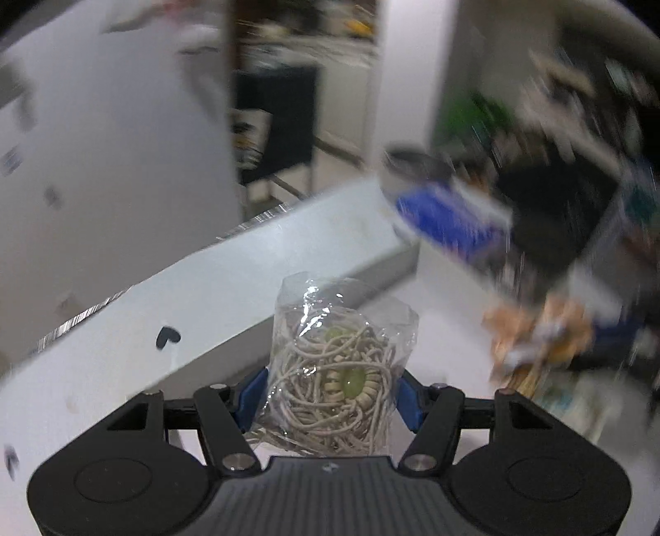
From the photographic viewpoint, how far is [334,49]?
146.5 centimetres

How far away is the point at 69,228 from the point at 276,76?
0.820 meters

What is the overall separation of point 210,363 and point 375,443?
15.0 cm

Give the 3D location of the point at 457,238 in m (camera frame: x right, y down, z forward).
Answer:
(0.140, -0.069, 0.311)

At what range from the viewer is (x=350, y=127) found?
180.2 cm

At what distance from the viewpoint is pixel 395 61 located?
124.6 centimetres

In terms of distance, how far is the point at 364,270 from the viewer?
280 mm

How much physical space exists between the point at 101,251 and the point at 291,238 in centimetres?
77.1

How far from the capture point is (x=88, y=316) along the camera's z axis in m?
0.278

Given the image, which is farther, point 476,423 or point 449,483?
point 476,423

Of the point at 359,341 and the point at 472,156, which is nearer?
the point at 359,341

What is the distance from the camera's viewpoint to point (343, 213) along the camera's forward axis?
0.406m

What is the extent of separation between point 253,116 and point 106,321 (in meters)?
0.897

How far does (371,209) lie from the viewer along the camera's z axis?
16.46 inches

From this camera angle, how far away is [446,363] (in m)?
0.269

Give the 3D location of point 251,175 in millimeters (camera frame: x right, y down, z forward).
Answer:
(-292, -471, 1051)

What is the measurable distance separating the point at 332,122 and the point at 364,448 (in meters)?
2.220

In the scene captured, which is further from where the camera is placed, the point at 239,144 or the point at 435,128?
the point at 435,128

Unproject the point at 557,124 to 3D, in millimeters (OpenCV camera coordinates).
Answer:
(1007, -783, 901)

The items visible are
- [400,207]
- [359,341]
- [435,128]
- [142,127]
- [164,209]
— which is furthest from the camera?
[435,128]

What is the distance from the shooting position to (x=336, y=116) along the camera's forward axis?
1838 millimetres

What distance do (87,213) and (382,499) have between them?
976 mm

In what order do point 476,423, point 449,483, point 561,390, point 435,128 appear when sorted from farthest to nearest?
point 435,128 → point 561,390 → point 476,423 → point 449,483
